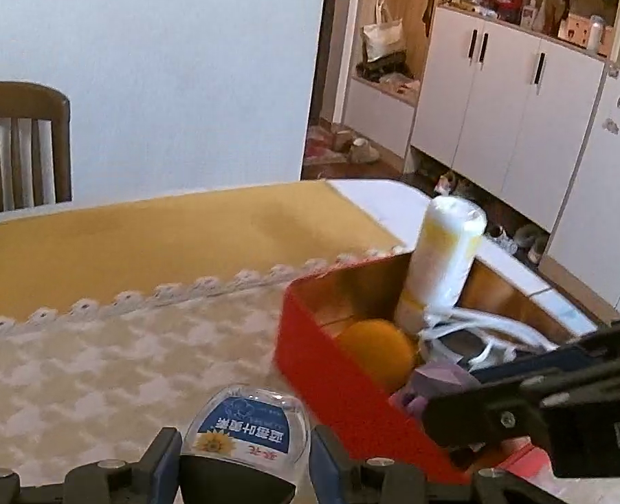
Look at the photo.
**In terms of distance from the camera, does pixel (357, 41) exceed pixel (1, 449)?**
yes

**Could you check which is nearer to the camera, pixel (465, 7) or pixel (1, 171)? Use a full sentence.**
Of the two, pixel (465, 7) and pixel (1, 171), the one nearest the camera is pixel (1, 171).

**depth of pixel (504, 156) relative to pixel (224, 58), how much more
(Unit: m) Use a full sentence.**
Compared with pixel (224, 58), pixel (504, 156) is farther from the lens by 1.04 meters.

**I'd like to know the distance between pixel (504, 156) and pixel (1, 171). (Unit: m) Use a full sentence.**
The distance from pixel (504, 156) to pixel (1, 171) is 2.04 meters.

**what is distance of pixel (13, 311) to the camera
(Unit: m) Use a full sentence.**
In camera coordinates, pixel (13, 311) has a depth of 0.36 meters.

